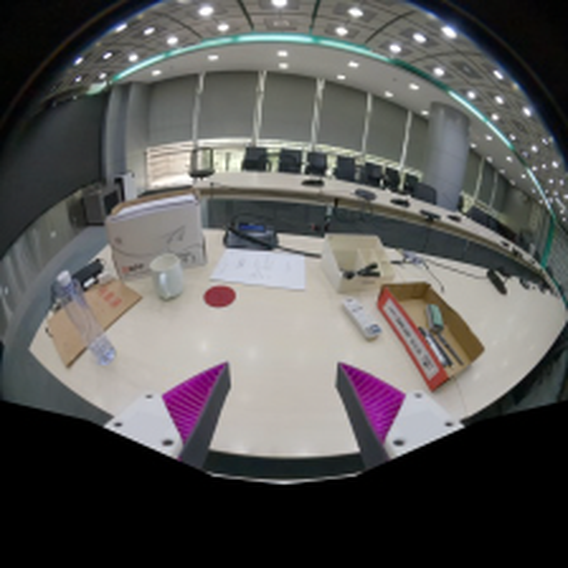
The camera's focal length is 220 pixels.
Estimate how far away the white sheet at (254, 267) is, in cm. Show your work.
True size: about 30.1 cm
Edges: (218, 263), (306, 273)
Size in the image = sqrt((306 - 218)^2 + (273 - 263)^2) = 89 px
Distance from the camera = focal length * true size / size in the image = 220 * 30.1 / 89 = 74.4 cm
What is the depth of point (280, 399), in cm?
38.2
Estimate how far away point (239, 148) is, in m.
4.33
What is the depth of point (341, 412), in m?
0.36
